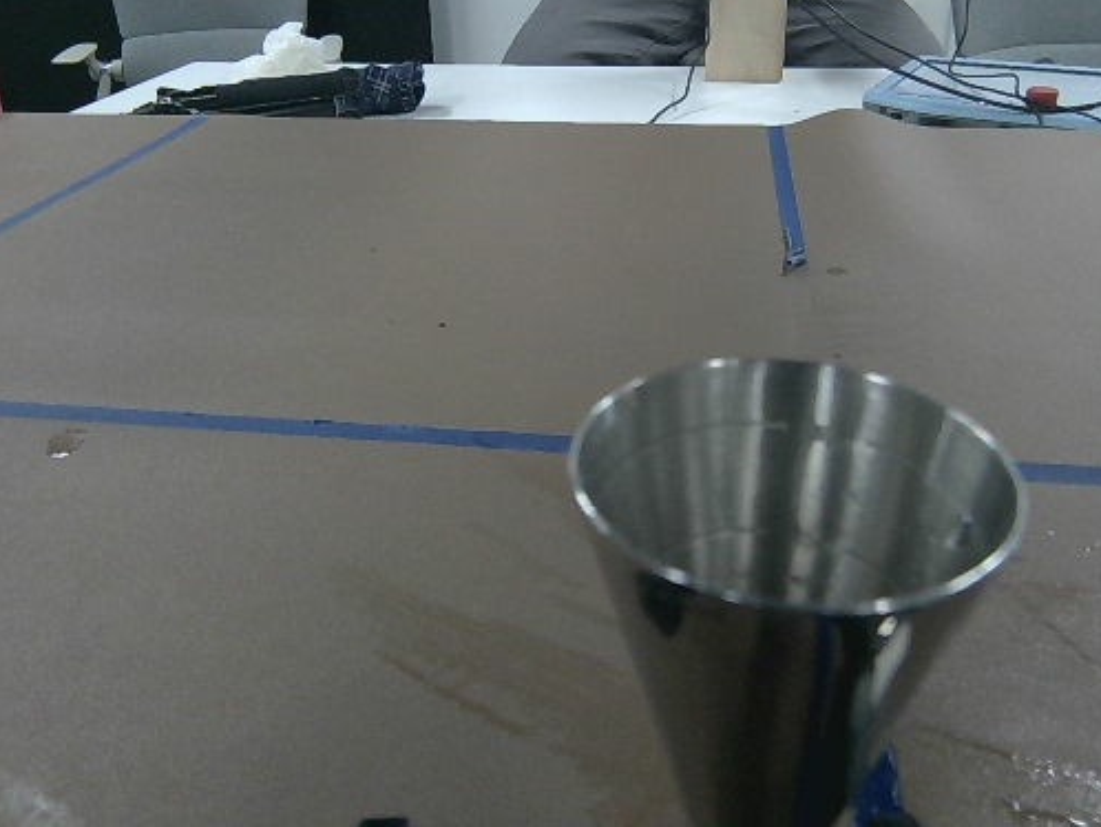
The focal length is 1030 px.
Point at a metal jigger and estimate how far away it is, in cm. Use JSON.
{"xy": [799, 518], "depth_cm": 13.9}
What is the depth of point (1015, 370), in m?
0.37
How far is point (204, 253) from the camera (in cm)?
49.8
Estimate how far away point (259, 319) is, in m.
0.43
